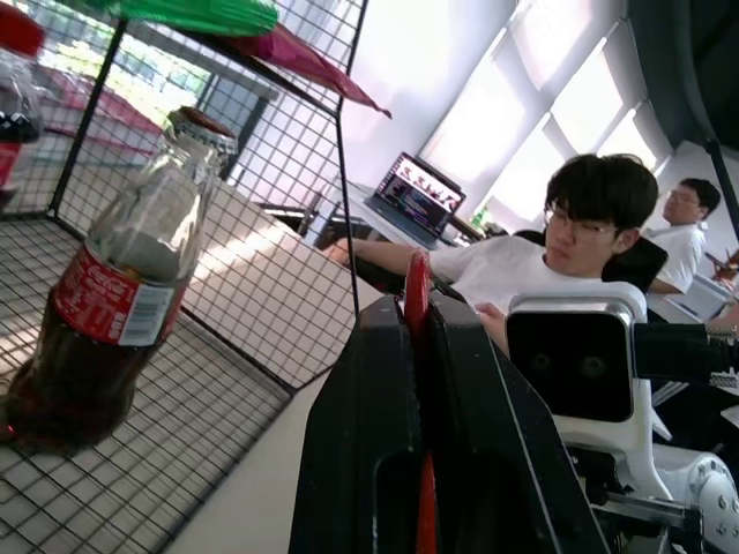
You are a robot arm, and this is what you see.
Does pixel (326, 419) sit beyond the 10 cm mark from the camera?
No
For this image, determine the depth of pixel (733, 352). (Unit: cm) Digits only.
13.2
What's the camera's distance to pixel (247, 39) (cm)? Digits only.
16.6
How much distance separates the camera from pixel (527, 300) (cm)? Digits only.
16.4
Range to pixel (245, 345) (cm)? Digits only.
38.7
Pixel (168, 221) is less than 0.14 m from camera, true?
No
